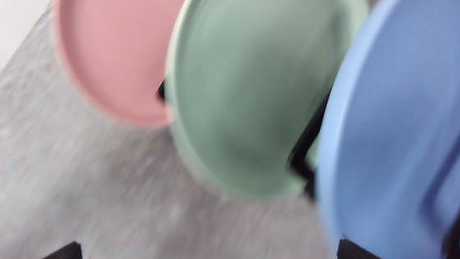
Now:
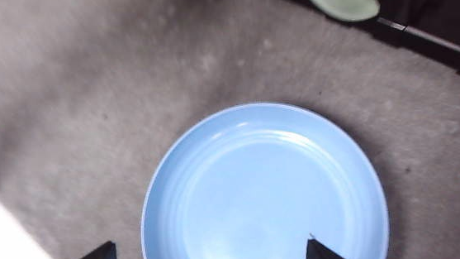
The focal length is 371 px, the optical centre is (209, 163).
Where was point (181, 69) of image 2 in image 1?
[153, 217]
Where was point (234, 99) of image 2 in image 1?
[195, 252]
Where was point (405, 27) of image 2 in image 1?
hidden
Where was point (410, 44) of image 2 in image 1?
hidden
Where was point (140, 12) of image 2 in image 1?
[124, 162]
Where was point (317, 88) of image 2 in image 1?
[263, 248]
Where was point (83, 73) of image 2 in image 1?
[76, 215]
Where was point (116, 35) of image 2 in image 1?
[104, 182]
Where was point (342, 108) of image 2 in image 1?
out of view
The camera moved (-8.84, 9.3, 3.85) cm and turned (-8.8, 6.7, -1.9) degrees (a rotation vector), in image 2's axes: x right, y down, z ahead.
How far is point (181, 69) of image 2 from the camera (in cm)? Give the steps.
Same point in image 1: (153, 217)
Lens distortion: small
Without the rotation = (153, 217) rotated by (8.8, -6.7, 1.9) degrees = (108, 158)
Shift in y = 158 - 69 = 89 px
Pixels from centre = 158 - 163 = -5 px
Depth = (focal length * move down - pixels from centre * move ahead) / shift = (371 * 9.3 - (-5) * 3.85) / 89 = (3450.3 - (-19.25)) / 89 = 3469.55 / 89 = 39.0 cm
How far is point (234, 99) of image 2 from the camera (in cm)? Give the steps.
Same point in image 1: (195, 252)
Lens distortion: small
Without the rotation = (195, 252) rotated by (8.8, -6.7, 1.9) degrees = (150, 193)
Shift in y = 193 - 99 = 94 px
Pixels from centre = 193 - 163 = 30 px
Depth = (focal length * move down - pixels from centre * move ahead) / shift = (371 * 9.3 - 30 * 3.85) / 94 = (3450.3 - 115.5) / 94 = 3334.8 / 94 = 35.5 cm
